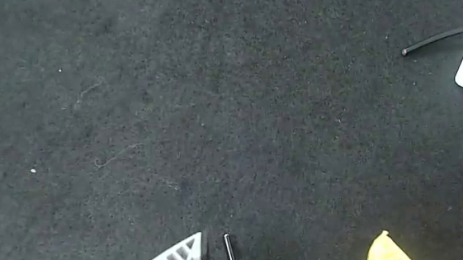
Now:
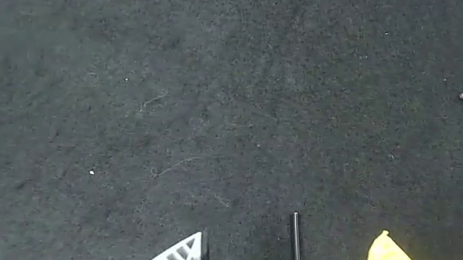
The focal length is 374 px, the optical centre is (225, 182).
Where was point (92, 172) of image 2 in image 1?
[33, 171]
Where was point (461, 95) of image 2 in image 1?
[403, 51]
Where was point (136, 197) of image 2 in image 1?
[82, 191]
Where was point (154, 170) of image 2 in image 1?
[98, 161]
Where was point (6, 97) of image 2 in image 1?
out of view
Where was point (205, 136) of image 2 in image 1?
[148, 120]
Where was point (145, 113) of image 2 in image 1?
[83, 103]
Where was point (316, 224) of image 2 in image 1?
[268, 197]
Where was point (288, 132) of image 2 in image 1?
[232, 107]
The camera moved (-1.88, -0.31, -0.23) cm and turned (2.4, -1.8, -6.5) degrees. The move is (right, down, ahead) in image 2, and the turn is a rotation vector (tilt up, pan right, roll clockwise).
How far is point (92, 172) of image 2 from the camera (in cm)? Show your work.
In image 1: (33, 171)
Lens distortion: small
With the camera's turn undone = (33, 171) rotated by (-2.4, 1.8, 6.5) degrees = (49, 166)
Disparity in x = 49 - 92 = -43 px
Pixels from centre = 49 - 225 = -176 px
Depth = (focal length · move right - pixels from centre · move ahead) / disparity = (374 · (-1.88) - (-176) · (-0.23)) / (-43) = (-703.12 - 40.48) / (-43) = -743.6 / (-43) = 17.3 cm
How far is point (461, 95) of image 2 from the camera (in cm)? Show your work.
In image 1: (403, 51)
Lens distortion: small
With the camera's turn undone = (403, 51) rotated by (-2.4, 1.8, 6.5) degrees = (428, 88)
Disparity in x = 428 - 461 = -33 px
Pixels from centre = 428 - 225 = 203 px
Depth = (focal length · move right - pixels from centre · move ahead) / disparity = (374 · (-1.88) - 203 · (-0.23)) / (-33) = (-703.12 - (-46.69)) / (-33) = -656.43 / (-33) = 19.9 cm
